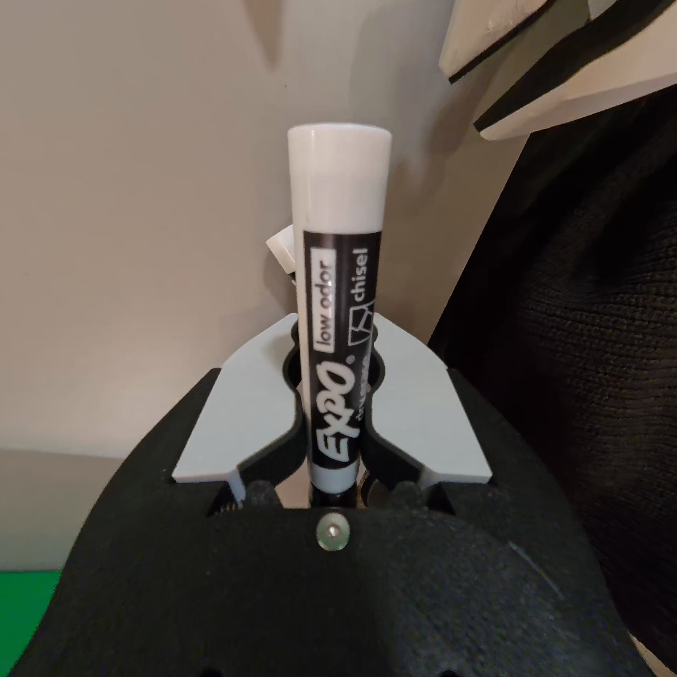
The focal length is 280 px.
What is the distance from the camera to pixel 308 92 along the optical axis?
11.6cm

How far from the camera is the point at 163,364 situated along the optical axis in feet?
0.461

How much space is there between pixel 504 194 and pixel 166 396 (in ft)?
0.790

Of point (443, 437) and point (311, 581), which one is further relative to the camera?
point (443, 437)

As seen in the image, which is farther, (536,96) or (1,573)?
(1,573)

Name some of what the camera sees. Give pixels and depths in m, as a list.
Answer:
- dry-erase marker [339, 227]: 0.050 m

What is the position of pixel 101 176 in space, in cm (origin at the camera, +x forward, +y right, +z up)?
(11.2, -9.4, 6.4)

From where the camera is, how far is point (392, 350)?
10.3 cm

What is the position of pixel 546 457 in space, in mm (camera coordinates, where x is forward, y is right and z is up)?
(186, 136, -78)

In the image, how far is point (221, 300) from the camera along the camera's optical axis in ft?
0.447

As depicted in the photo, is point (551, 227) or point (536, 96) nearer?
point (536, 96)

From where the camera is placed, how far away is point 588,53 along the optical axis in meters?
0.065

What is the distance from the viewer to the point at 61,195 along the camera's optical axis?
0.112m

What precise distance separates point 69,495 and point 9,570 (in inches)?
2.48

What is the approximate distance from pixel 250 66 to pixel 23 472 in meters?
0.217

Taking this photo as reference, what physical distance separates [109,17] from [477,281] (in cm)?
22.2

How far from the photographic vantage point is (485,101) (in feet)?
0.426

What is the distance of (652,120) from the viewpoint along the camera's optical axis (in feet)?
0.557
